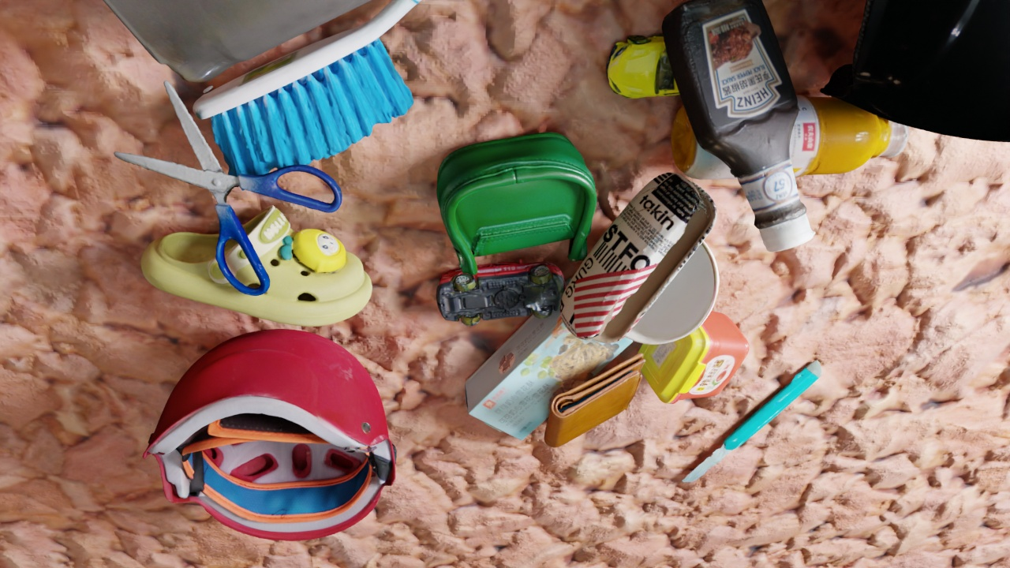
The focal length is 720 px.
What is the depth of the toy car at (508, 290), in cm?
67.9
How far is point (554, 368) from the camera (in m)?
0.709
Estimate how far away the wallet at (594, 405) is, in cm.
73.5
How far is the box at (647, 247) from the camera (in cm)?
63.0
